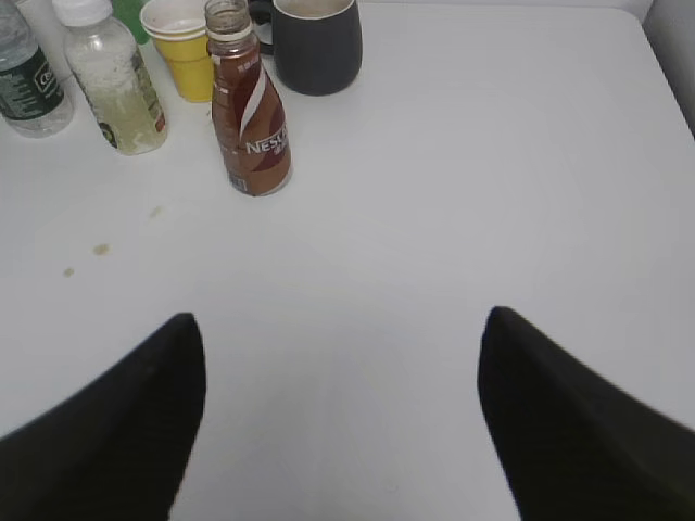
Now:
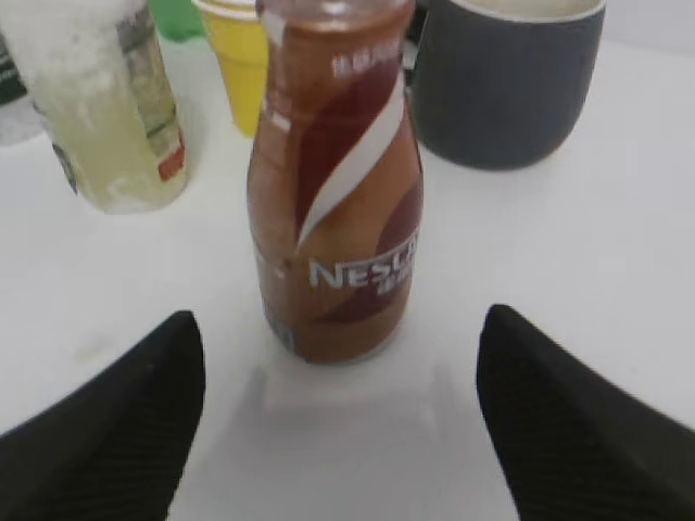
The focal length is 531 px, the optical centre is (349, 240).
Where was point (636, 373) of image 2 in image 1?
[393, 170]
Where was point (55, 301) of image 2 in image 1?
[127, 197]
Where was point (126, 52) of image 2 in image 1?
[135, 70]
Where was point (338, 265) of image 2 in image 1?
[256, 142]
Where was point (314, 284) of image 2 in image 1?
[249, 153]
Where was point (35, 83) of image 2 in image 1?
[95, 93]
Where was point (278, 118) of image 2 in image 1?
[222, 89]
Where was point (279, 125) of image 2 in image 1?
[223, 91]
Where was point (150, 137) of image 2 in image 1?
[149, 110]
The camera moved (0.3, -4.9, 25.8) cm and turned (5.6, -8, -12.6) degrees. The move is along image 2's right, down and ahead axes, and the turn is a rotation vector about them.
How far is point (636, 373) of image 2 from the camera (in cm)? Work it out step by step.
In image 1: (393, 170)
Lens distortion: small
Corrected for the turn = (393, 170) rotated by (-5.6, 8, 12.6) degrees = (477, 241)
Disparity in x = 477 − 636 = -159 px
Pixels from centre = 477 − 349 = 128 px
Depth = (focal length × move right − pixels from centre × move ahead) / disparity = (531 × 0.3 − 128 × 25.8) / (-159) = (159.3 − 3302.4) / (-159) = -3143.1 / (-159) = 19.8 cm
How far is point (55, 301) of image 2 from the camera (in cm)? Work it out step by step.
In image 1: (127, 197)
Lens distortion: small
Corrected for the turn = (127, 197) rotated by (-5.6, 8, 12.6) degrees = (219, 212)
Disparity in x = 219 − 55 = 164 px
Pixels from centre = 219 − 349 = -130 px
Depth = (focal length × move right − pixels from centre × move ahead) / disparity = (531 × 0.3 − (-130) × 25.8) / 164 = (159.3 − (-3354)) / 164 = 3513.3 / 164 = 21.4 cm
